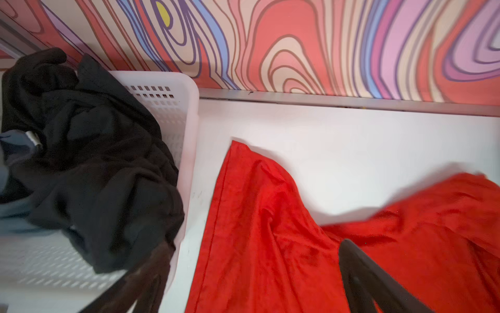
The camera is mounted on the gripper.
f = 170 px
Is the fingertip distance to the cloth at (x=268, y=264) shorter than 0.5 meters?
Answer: yep
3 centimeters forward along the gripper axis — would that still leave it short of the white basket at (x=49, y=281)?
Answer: yep
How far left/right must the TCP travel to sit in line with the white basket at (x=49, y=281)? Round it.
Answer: 22 centimeters to the left or so.
